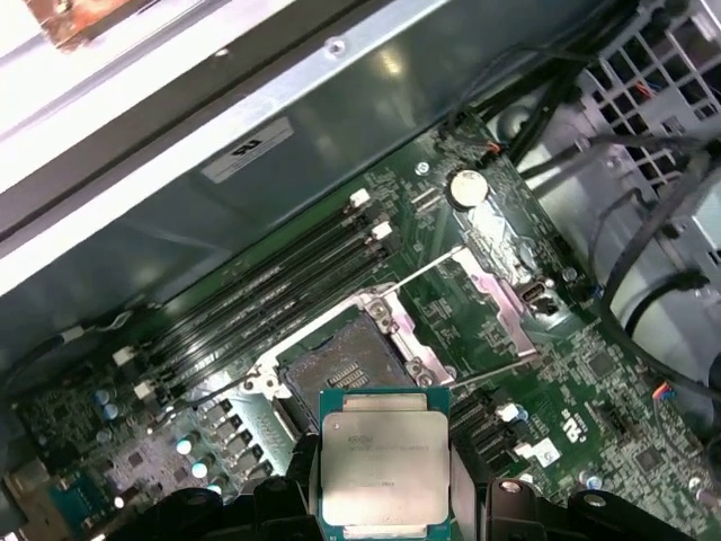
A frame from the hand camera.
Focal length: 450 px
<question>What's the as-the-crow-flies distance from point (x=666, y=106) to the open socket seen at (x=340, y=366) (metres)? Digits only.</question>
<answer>0.211</answer>
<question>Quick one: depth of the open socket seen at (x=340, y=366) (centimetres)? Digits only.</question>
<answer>24.4</answer>
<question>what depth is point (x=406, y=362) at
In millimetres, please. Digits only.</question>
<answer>243</answer>
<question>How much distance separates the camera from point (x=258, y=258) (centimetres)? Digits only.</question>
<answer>24.9</answer>
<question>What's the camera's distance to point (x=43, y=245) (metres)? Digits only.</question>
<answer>0.097</answer>
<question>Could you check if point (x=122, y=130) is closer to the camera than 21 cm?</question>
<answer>yes</answer>
